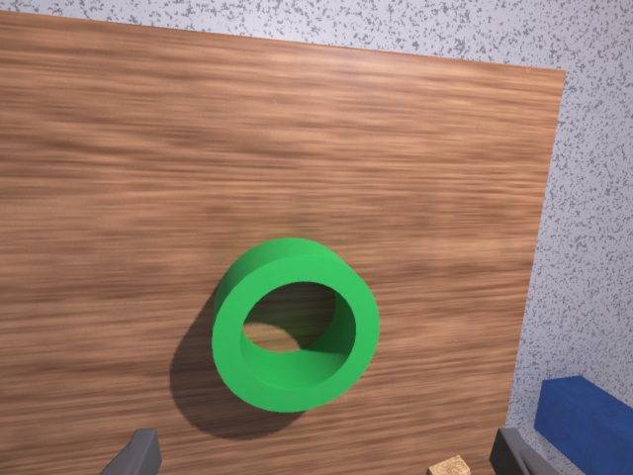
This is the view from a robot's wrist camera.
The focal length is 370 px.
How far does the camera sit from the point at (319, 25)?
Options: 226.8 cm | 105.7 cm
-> 105.7 cm
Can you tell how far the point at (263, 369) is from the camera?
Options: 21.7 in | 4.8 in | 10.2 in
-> 10.2 in
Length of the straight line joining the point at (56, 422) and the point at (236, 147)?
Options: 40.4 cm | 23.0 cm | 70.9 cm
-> 23.0 cm
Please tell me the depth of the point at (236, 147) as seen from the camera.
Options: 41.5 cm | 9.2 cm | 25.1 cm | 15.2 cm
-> 25.1 cm
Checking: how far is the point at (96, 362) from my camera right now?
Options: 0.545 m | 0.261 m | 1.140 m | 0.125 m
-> 0.261 m
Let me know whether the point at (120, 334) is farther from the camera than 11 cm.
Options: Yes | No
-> Yes
